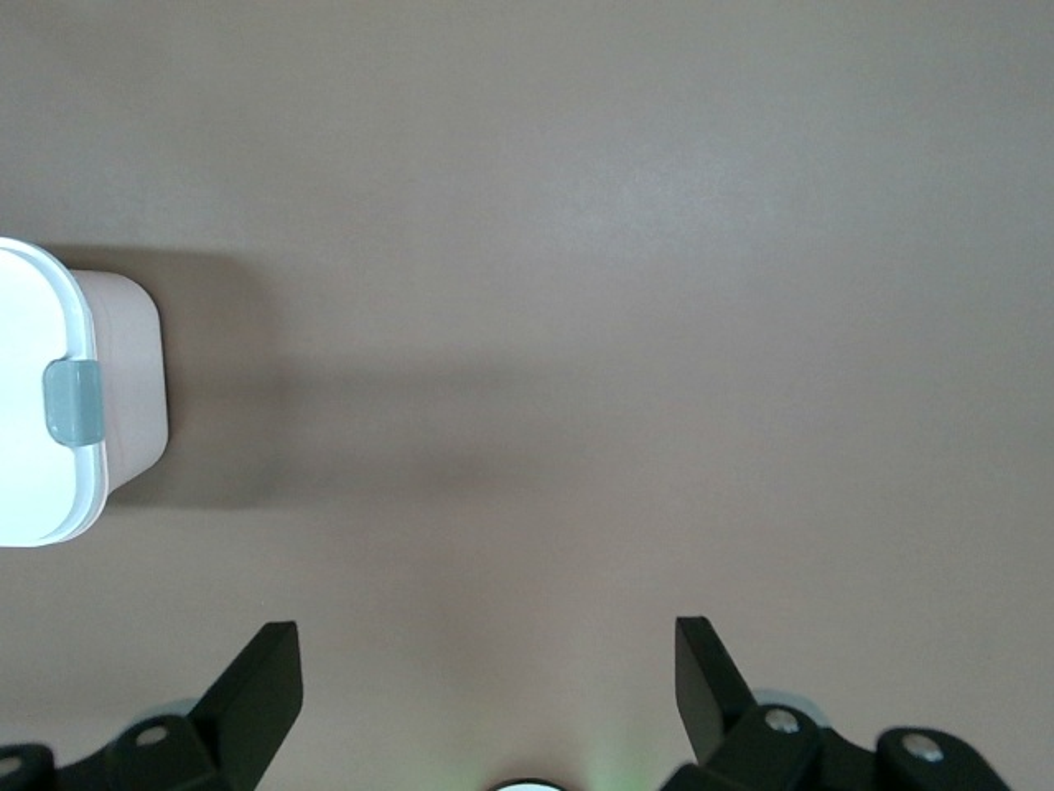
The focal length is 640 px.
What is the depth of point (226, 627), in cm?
68.3
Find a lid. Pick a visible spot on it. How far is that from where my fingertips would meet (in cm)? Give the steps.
Where the fingertips would meet: pixel (488, 630), depth ≈ 16.4 cm
Lid: pixel (53, 452), depth ≈ 48.3 cm
Forward = object depth − fingertip depth = 48.3 − 16.4 = 31.9 cm
Right of the fingertips ≈ -35.4 cm
Down from the fingertips ≈ -1.8 cm
Total distance = √(forward² + right² + down²) = √(31.9² + (-35.4)² + (-1.8)²) = 47.7 cm
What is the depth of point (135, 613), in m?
0.684
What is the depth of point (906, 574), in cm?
63.9
